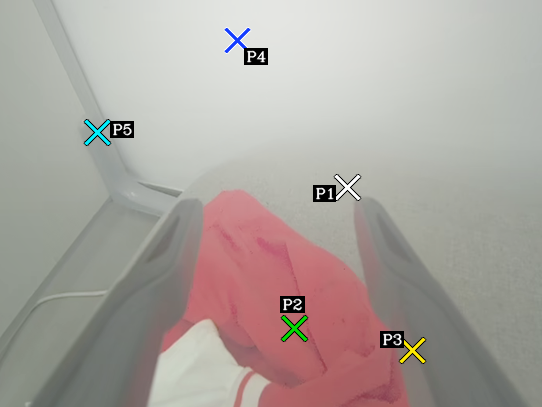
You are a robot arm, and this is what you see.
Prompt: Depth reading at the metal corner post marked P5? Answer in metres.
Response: About 0.686 m

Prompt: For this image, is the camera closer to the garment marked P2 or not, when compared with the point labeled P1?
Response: Yes

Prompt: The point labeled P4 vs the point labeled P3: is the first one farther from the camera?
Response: Yes

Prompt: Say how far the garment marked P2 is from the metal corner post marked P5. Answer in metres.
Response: About 0.605 m

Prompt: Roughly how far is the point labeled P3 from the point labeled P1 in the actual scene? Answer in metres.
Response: About 0.300 m

